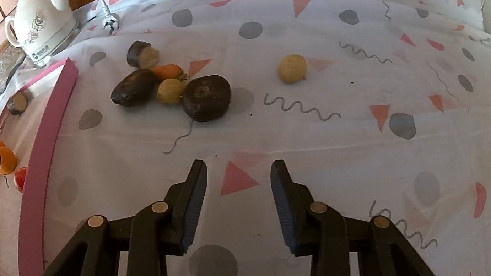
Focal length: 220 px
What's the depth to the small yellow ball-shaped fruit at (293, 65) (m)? Maybe 0.192 m.
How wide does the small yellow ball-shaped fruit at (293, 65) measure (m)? I'd estimate 0.026 m.
